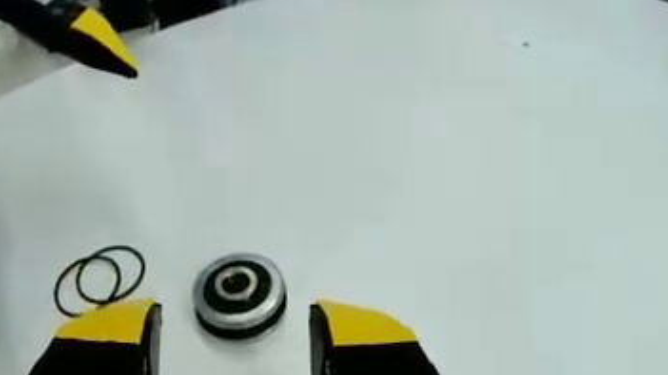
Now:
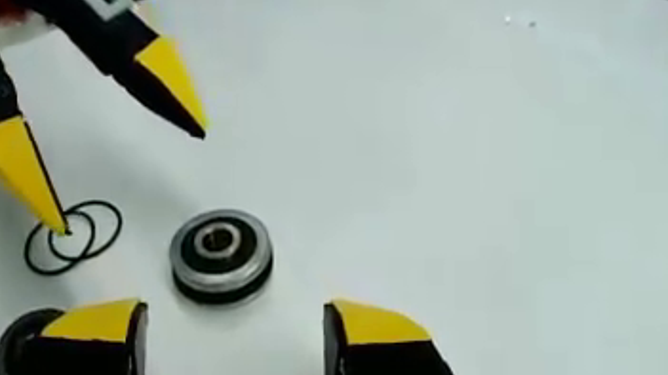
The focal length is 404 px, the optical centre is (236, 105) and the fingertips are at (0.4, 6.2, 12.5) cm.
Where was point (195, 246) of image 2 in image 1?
[215, 288]
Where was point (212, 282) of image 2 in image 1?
[232, 321]
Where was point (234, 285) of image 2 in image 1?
[252, 322]
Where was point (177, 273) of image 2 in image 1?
[200, 312]
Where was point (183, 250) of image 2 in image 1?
[205, 292]
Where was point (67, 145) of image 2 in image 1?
[82, 184]
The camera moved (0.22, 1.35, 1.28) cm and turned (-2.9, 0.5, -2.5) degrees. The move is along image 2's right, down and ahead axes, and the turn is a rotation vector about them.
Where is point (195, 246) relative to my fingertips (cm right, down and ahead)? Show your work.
Match in image 1: (215, 288)
Lens distortion: too large to triangulate
Depth ~ 15.6 cm
Right of the camera ~ -1.7 cm
Down from the camera ~ 5.7 cm
Offset = (right, down, depth) - fingertips = (-1.7, 5.7, 15.6) - (0.4, 6.2, 12.5) = (-2.1, -0.5, 3.1) cm
Between the fingers? no
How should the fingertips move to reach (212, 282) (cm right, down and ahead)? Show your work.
Match in image 1: (232, 321)
Lens distortion: too large to triangulate
Depth ~ 14.3 cm
Right of the camera ~ -0.9 cm
Down from the camera ~ 6.7 cm
Offset = (right, down, depth) - fingertips = (-0.9, 6.7, 14.3) - (0.4, 6.2, 12.5) = (-1.3, 0.5, 1.8) cm
Between the fingers? no
